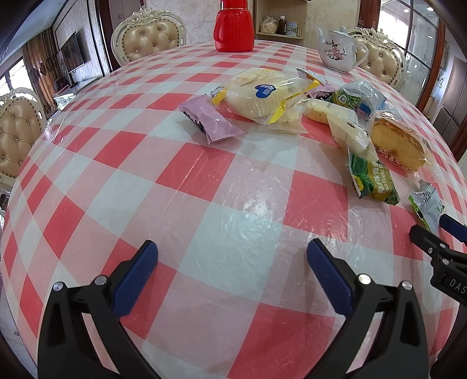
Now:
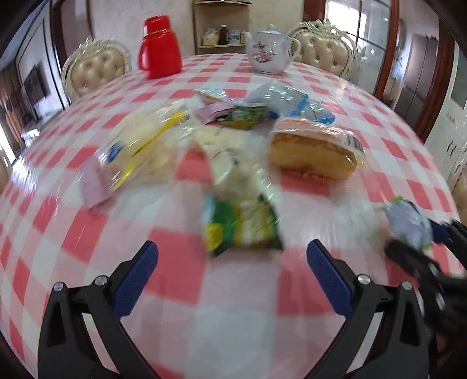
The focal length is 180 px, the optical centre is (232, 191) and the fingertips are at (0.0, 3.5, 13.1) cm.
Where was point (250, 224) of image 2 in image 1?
[378, 178]
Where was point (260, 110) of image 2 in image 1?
[356, 100]
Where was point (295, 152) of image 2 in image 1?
[390, 137]
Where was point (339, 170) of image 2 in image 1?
[414, 162]
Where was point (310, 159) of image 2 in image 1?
[397, 146]
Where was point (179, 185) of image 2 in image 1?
[307, 140]
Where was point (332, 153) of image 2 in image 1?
[412, 146]
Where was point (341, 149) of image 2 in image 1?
[418, 145]
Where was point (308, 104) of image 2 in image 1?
[387, 105]
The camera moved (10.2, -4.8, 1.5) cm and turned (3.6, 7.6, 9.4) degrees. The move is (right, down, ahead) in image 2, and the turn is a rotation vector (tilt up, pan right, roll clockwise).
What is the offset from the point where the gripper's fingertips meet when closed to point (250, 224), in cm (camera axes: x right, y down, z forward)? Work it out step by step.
Same point in image 1: (378, 178)
Lens distortion: too large to triangulate
Depth ~ 12.8 cm
Right of the camera = (x - centre x) * depth / focal length = (250 - 232) * 12.8 / 180 = 1.3 cm
Down from the camera = (y - centre y) * depth / focal length = (224 - 191) * 12.8 / 180 = 2.3 cm
From the fingertips = (right, down, depth) - fingertips = (1.3, 2.3, 12.8) - (0.0, 3.5, 13.1) = (1.3, -1.2, -0.3) cm
Between the fingers? maybe
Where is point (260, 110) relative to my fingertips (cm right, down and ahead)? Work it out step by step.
Same point in image 1: (356, 100)
Lens distortion: too large to triangulate
Depth ~ 21.8 cm
Right of the camera ~ 3.7 cm
Down from the camera ~ -10.7 cm
From the fingertips = (right, down, depth) - fingertips = (3.7, -10.7, 21.8) - (0.0, 3.5, 13.1) = (3.7, -14.2, 8.7) cm
Between the fingers? no
